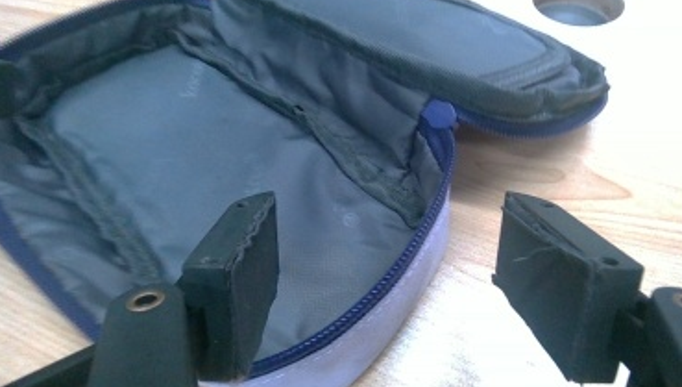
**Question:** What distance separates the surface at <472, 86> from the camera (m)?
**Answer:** Approximately 0.136 metres.

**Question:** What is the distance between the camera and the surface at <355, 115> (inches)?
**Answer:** Approximately 6.9 inches.

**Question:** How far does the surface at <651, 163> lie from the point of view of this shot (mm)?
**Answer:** Approximately 165 millimetres.

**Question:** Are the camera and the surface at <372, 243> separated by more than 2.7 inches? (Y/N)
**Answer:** Y.

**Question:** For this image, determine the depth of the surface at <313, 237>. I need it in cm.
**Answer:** Approximately 15.7 centimetres.

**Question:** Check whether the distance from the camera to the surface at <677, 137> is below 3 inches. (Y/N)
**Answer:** N.

